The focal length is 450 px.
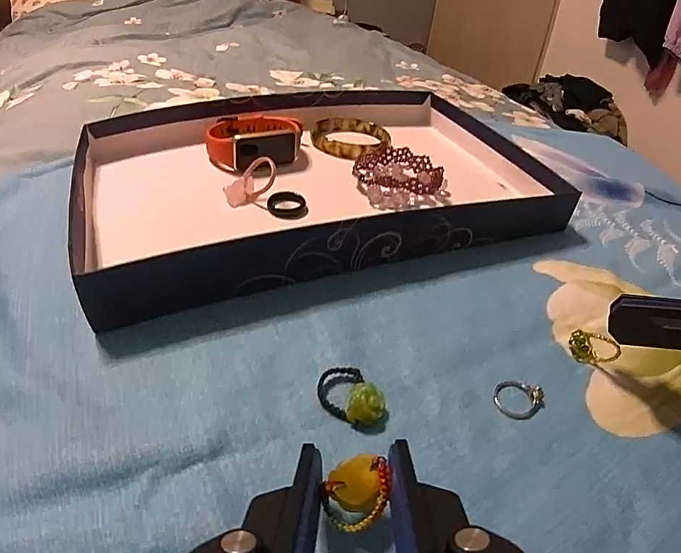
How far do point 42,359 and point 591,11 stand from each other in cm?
211.9

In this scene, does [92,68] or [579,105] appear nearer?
[92,68]

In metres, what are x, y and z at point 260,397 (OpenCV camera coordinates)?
(-0.029, 0.044, 0.158)

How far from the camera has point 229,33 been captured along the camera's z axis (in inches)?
46.10

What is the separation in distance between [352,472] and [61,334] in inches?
5.51

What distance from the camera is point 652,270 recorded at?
0.270 metres

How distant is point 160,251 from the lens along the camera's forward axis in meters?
0.218

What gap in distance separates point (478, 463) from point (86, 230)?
21.0 centimetres

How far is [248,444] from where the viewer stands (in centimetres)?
14.2

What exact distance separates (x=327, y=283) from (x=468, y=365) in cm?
7.5

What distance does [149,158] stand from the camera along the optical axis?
295 mm

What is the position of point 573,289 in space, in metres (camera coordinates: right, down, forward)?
(0.134, 0.004, 0.234)

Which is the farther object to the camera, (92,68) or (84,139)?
(92,68)

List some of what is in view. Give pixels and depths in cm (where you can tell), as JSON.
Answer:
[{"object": "green bead ring", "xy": [591, 346]}, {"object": "silver ring", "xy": [516, 397]}, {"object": "purple beaded bracelet", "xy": [401, 174]}, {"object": "yellow bead ring", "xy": [357, 482]}, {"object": "orange watch", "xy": [255, 141], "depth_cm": 27.6}, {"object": "bangle", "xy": [351, 135]}]

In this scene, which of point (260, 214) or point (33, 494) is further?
point (260, 214)

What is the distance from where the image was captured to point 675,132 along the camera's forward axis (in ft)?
4.149

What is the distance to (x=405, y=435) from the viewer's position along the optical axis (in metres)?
0.152

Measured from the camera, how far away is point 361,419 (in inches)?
5.94
